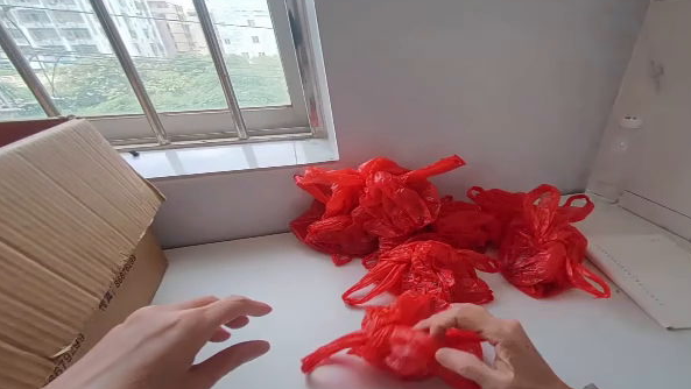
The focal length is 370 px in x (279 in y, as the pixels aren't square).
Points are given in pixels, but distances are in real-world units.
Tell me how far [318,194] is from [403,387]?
0.350m

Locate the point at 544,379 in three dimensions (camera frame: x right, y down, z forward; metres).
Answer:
(0.148, 0.185, 0.252)

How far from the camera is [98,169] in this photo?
0.439 meters

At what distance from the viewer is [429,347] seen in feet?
0.941

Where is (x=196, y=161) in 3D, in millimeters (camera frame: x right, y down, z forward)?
(-270, -80, 745)

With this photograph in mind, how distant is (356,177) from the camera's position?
1.799ft

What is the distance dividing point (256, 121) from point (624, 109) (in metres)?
0.701

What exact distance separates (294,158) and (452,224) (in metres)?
0.353

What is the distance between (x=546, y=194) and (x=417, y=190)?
0.620 ft

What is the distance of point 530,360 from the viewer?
0.259 m

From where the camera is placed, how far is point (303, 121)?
2.556ft

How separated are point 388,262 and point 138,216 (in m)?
0.298

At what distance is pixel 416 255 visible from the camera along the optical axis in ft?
1.529

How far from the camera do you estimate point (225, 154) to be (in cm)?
74.0

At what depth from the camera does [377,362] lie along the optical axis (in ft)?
1.045

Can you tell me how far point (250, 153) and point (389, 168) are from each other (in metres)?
0.331

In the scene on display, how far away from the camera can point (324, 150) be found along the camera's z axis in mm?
688

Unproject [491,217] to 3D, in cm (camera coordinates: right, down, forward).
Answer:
(22.4, 4.7, 53.8)
